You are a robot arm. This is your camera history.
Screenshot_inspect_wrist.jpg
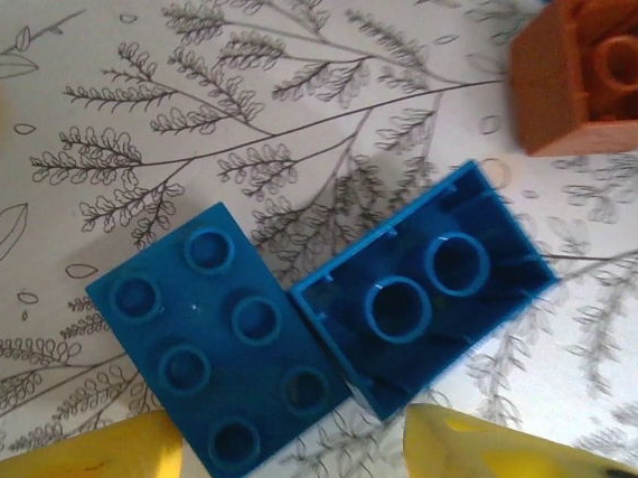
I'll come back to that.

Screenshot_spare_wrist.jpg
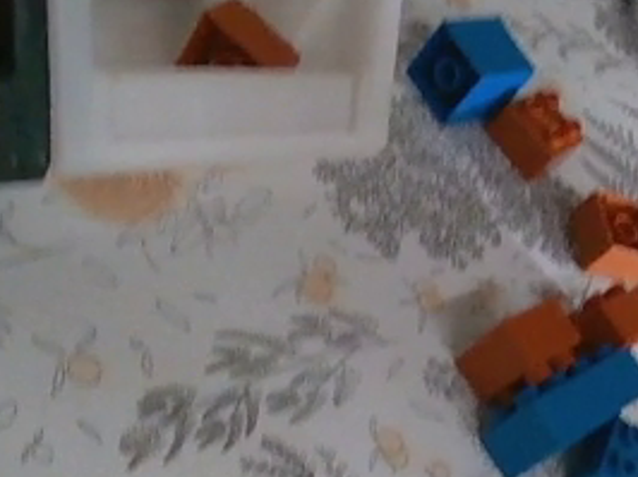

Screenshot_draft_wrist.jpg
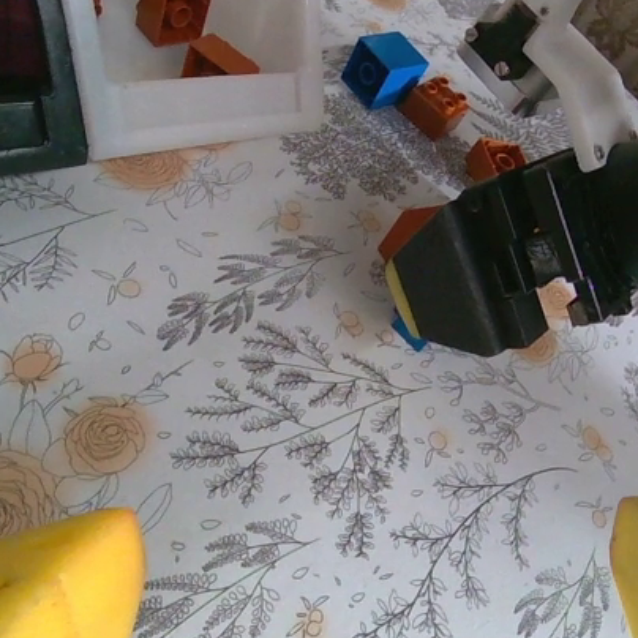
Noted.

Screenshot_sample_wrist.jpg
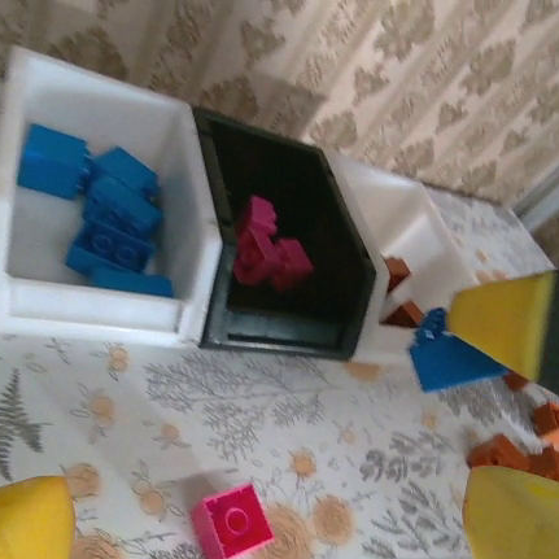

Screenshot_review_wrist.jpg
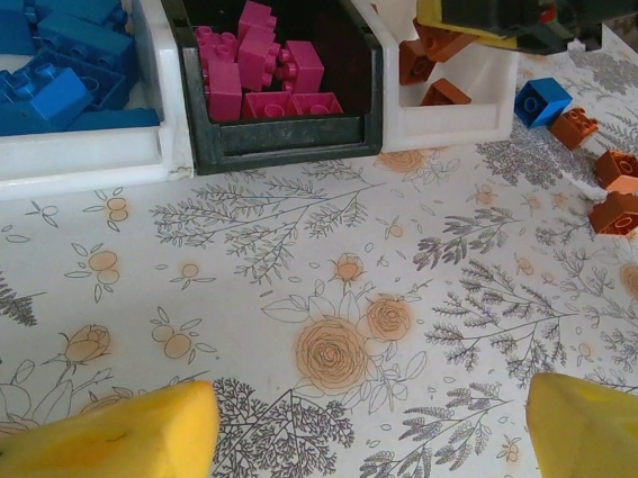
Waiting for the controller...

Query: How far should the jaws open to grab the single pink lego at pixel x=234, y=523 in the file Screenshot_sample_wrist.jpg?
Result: Approximately 3.8 centimeters
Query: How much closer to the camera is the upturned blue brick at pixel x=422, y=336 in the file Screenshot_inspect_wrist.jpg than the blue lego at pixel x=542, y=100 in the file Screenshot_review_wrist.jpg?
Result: 30.6 centimeters
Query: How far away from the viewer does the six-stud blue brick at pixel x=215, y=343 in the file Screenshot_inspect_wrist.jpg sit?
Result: Approximately 8.4 centimeters
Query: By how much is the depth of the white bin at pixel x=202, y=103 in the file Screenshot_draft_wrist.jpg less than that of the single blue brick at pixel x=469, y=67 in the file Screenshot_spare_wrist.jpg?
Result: 12.1 centimeters
